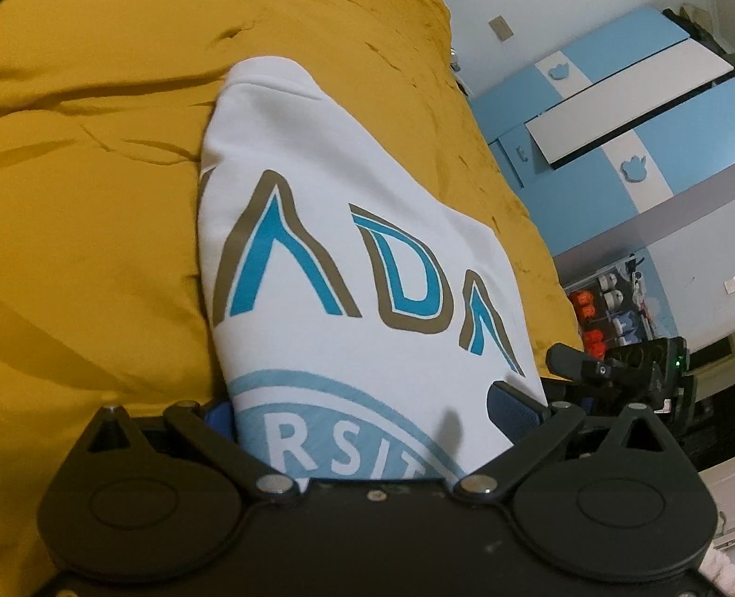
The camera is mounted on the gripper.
(1) What is the depth value of the mustard-yellow bed cover at (89, 229)? (Unit: m)
(Use 'absent' if it's out of view.)
Solution: The mustard-yellow bed cover at (89, 229) appears at a camera distance of 0.097 m.
(2) 0.16 m: is pixel (180, 291) farther than that from the camera? Reply YES or NO.
Solution: NO
